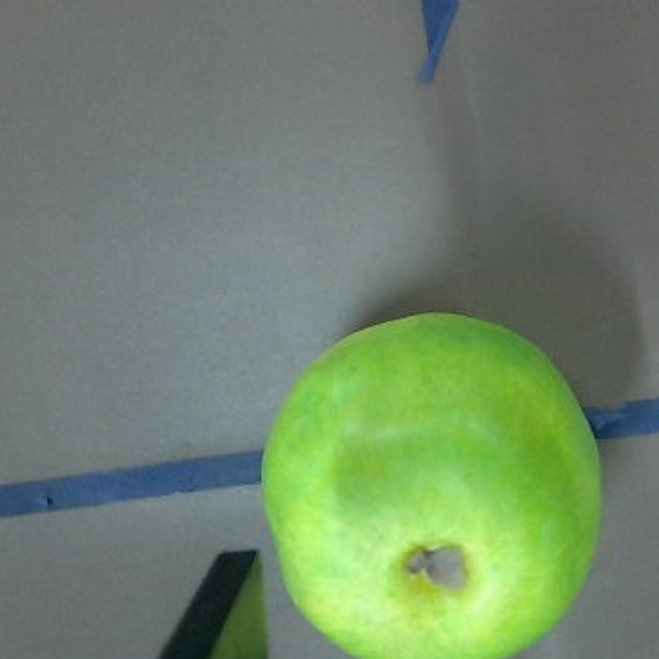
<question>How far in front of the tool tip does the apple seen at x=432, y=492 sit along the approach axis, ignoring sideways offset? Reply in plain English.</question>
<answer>The gripper's remaining advance to be level with the apple seen at x=432, y=492 is 9 millimetres.</answer>
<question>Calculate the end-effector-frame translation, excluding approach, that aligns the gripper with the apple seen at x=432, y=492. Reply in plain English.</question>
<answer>To aim the arm at the apple seen at x=432, y=492, jog it 16 millimetres left and 11 millimetres up.</answer>
